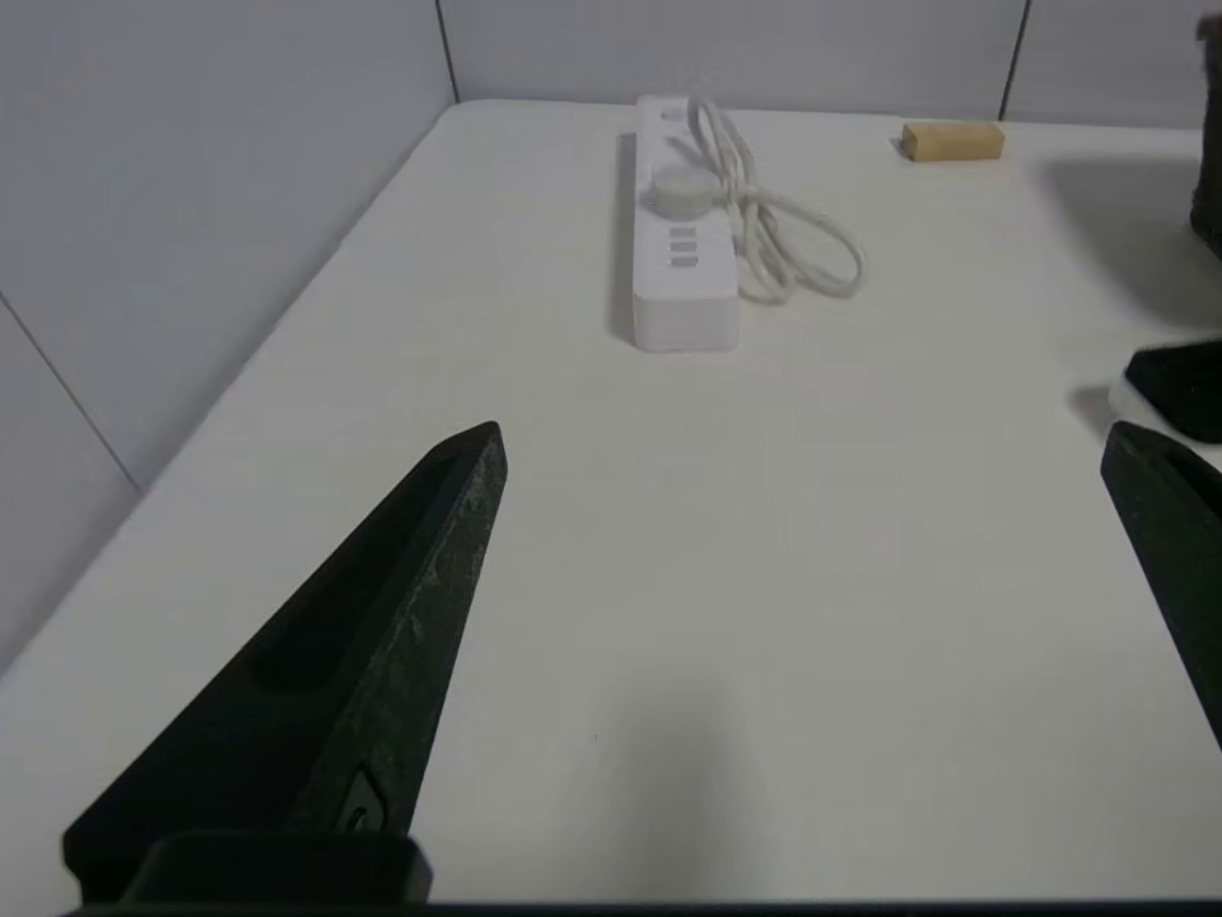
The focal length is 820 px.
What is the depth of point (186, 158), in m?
0.352
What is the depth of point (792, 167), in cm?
53.1
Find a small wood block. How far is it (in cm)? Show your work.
Position in the image: (937, 142)
Opposite edges: (900, 142), (1003, 142)
Size in the image = 1003 - 900 = 103 px
Actual size ≈ 6.6 cm
Depth = focal length * actual size / size in the image = 820 * 6.6 / 103 = 52.5 cm
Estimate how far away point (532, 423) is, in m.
0.367
